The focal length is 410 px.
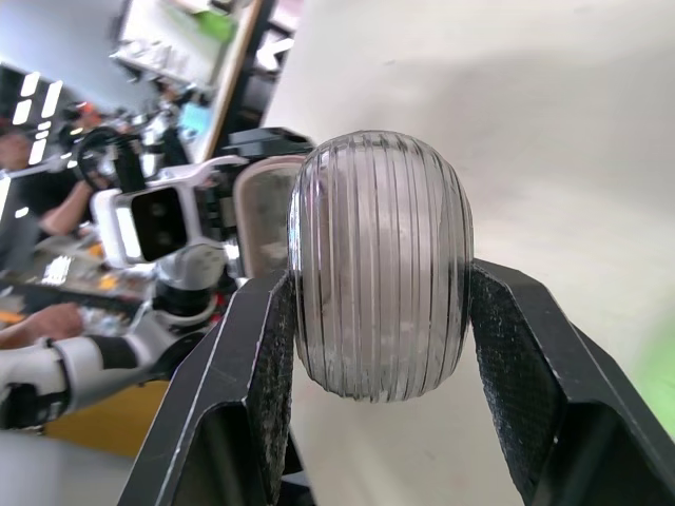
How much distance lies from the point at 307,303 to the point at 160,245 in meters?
0.190

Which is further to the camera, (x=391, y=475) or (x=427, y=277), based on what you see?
(x=391, y=475)

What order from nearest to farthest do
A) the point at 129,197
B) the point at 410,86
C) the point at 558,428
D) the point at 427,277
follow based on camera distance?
the point at 558,428 < the point at 427,277 < the point at 129,197 < the point at 410,86

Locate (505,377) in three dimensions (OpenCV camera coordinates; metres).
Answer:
(0.030, 0.022, 0.074)

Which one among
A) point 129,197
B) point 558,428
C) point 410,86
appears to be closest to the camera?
point 558,428

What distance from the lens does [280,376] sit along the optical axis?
75 mm

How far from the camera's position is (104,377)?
0.374m

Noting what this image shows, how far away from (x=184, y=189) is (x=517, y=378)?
235mm

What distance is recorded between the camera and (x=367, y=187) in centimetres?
8.9

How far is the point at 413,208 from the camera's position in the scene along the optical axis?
89 mm

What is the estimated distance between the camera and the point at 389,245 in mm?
87

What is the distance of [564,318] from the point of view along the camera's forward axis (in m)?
0.067

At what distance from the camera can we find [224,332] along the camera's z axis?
2.68 inches

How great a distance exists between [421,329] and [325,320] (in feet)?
0.068

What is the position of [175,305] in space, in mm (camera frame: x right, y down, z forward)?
(-164, 52, 414)

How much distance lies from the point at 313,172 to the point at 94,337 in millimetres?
395

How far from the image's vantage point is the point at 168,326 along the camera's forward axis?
1.374 ft

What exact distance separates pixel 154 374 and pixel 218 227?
223 millimetres

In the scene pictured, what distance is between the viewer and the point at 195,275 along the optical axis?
401 mm

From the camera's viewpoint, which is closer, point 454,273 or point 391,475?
point 454,273

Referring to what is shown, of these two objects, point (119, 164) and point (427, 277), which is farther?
point (119, 164)

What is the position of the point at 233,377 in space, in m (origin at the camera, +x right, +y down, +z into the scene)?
(-0.015, 0.018, 0.060)
